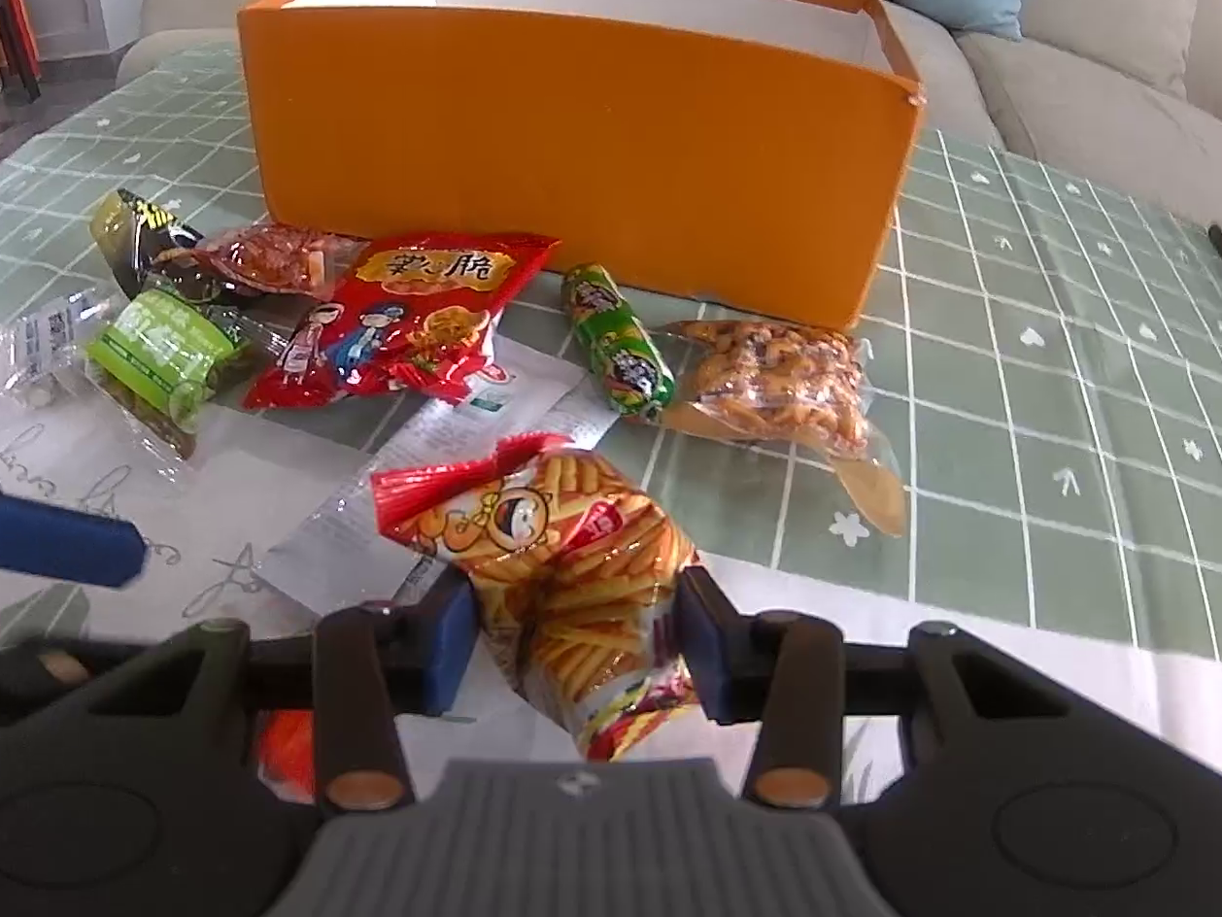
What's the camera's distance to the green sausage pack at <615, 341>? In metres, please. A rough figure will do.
It's 0.25m away.

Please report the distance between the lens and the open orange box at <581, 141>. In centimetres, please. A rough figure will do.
That's 27cm.

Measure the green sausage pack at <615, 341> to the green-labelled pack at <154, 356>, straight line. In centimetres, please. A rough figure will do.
Around 16cm, point to point.

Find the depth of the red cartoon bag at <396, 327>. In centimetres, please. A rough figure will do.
Approximately 24cm.

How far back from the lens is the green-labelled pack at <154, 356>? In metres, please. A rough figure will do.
Roughly 0.21m.

